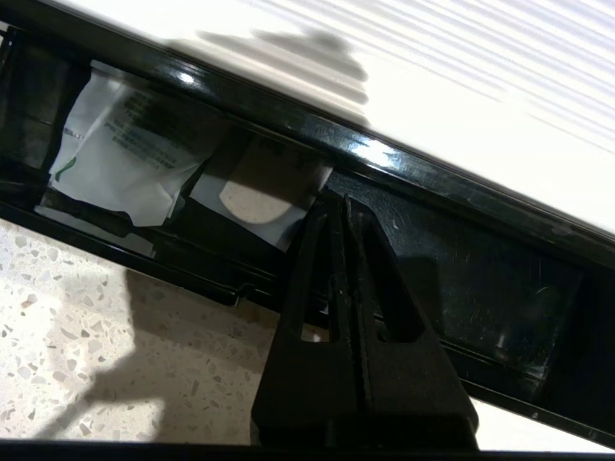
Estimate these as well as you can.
Operator: Could you estimate how far the surface at [125, 138] is from the camera in cm? Number only.
Robot: 12.6
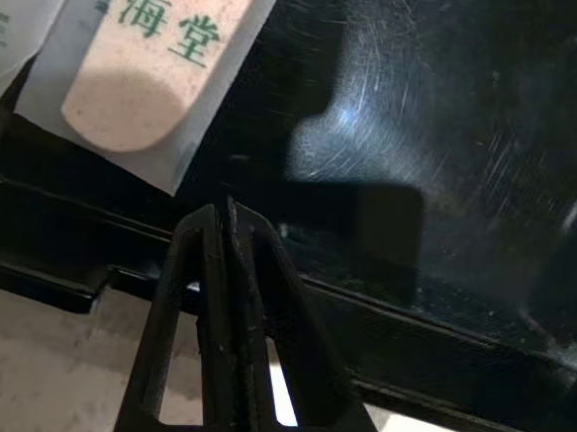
Operator: Could you estimate how far the surface at [469, 65] is from the camera in cm? Number only.
Robot: 14.4
